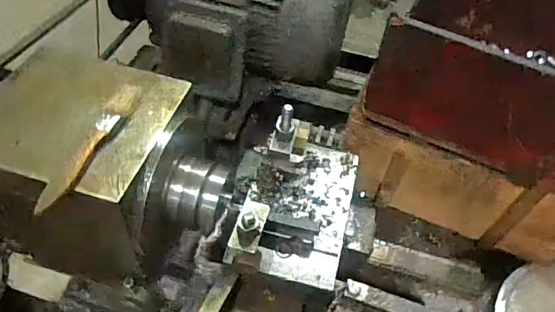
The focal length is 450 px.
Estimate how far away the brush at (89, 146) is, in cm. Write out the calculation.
Edge pixels: (135, 85), (35, 215)
Physical size across the view ≈ 14.3 cm
Size in pixels = √((135 − 35)² + (215 − 85)²) = 164 px
Distance = focal length × physical size ÷ size in pixels = 450 × 14.3 ÷ 164 = 39.2 cm
